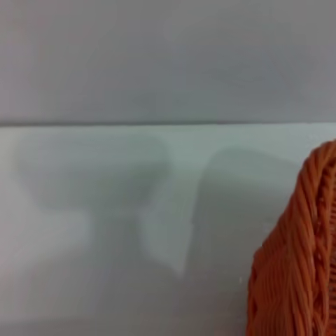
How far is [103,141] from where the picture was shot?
0.34m

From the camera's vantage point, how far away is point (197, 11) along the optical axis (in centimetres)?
26.5

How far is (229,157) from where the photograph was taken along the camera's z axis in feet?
1.14

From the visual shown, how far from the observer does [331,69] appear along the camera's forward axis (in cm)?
31.5

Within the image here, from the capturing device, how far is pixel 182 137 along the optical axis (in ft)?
1.16

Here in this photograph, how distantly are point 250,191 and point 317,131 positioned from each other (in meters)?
0.09

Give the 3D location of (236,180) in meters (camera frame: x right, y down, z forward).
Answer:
(0.055, 0.010, 0.339)

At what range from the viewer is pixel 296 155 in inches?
13.99

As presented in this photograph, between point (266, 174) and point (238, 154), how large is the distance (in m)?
0.03

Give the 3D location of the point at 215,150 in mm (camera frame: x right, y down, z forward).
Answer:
(39, -14, 351)

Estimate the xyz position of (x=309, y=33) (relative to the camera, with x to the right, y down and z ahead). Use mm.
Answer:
(93, -89, 284)

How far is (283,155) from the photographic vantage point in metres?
0.35

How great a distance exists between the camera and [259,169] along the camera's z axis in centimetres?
34.4

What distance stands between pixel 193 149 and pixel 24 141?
13.4 cm

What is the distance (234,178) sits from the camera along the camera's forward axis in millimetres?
340
